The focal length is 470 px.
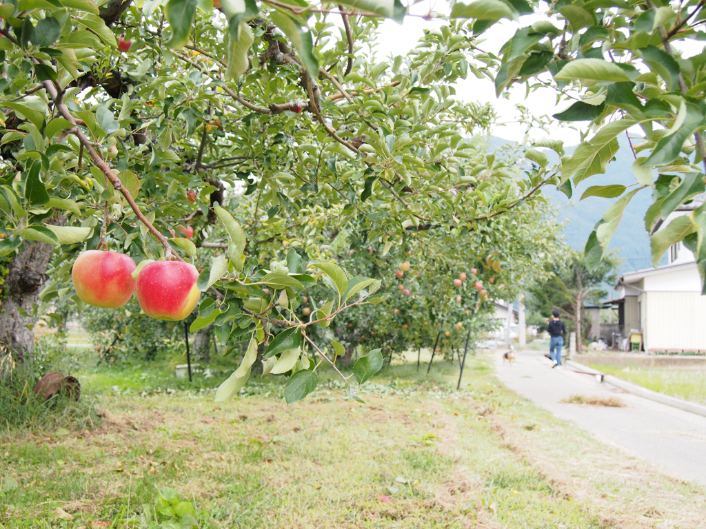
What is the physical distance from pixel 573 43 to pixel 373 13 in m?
0.44

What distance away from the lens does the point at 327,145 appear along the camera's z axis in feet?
6.80

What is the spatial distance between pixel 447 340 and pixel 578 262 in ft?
59.0

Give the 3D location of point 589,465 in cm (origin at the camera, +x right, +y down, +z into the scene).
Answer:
(191, 162, 377)

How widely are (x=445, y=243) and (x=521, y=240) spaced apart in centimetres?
266

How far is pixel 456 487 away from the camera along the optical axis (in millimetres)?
2969

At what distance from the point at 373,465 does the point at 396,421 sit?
5.63 feet

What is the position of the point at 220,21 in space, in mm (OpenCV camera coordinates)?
(-720, -1330, 2557)

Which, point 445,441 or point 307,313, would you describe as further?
point 307,313

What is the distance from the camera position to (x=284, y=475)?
10.2ft

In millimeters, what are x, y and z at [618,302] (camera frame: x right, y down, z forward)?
(13523, 1952, 23906)

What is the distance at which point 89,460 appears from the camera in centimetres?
322

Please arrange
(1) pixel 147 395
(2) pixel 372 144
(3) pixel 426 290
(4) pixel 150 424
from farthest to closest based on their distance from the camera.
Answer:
1. (3) pixel 426 290
2. (1) pixel 147 395
3. (4) pixel 150 424
4. (2) pixel 372 144

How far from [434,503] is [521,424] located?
286 cm

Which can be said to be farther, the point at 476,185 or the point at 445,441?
the point at 445,441

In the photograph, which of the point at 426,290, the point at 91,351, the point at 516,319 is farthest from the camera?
the point at 516,319

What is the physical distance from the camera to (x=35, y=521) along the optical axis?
2201 millimetres

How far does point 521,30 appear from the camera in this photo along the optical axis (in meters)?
0.79

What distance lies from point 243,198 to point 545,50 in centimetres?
547

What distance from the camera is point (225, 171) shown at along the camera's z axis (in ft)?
10.6

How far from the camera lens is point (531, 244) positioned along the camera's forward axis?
6.91 metres

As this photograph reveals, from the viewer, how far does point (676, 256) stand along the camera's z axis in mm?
19625

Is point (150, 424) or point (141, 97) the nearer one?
point (141, 97)
